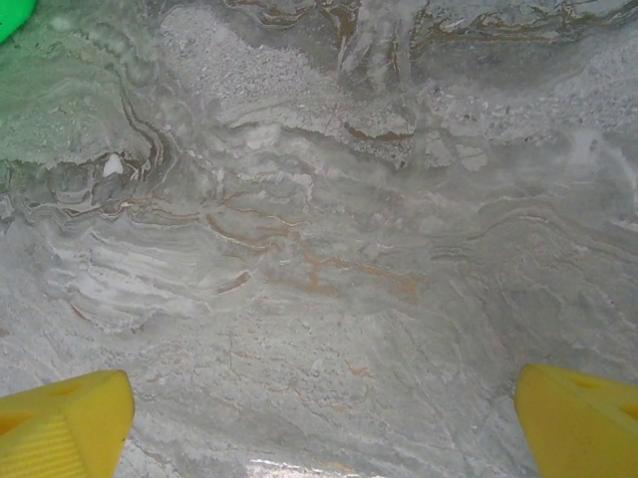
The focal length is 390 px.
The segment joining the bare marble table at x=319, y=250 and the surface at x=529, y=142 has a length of 11.6 cm.
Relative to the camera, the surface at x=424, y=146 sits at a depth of 20.0 cm.
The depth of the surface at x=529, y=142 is 18.0 cm.
